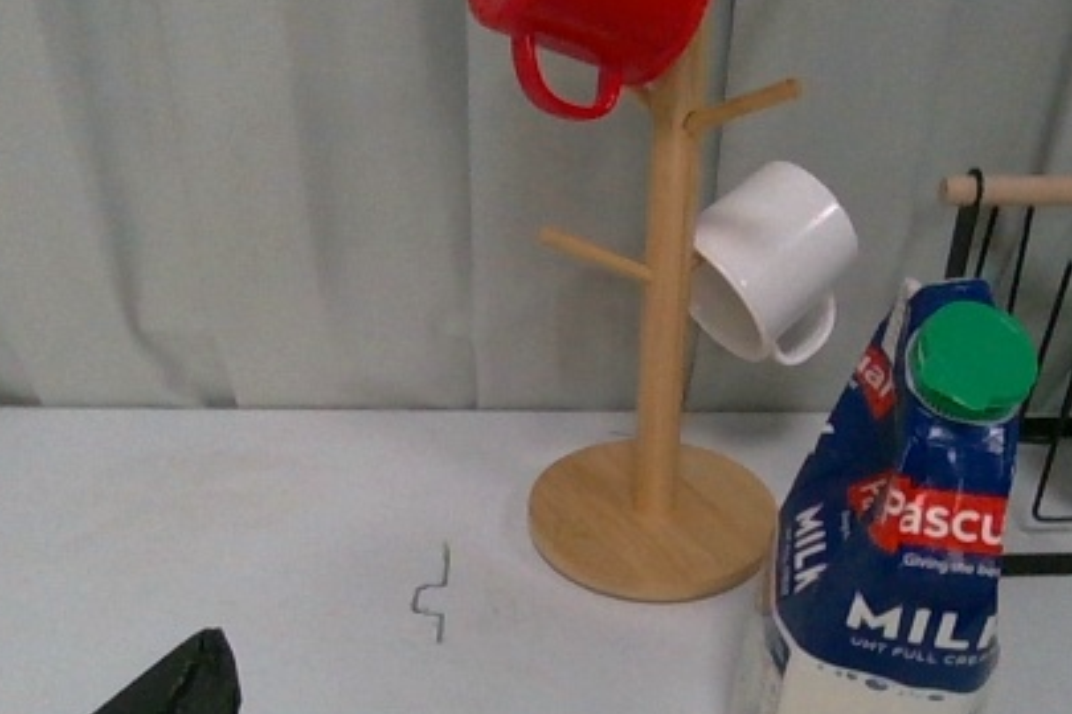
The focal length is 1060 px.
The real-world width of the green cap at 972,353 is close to 31 mm.
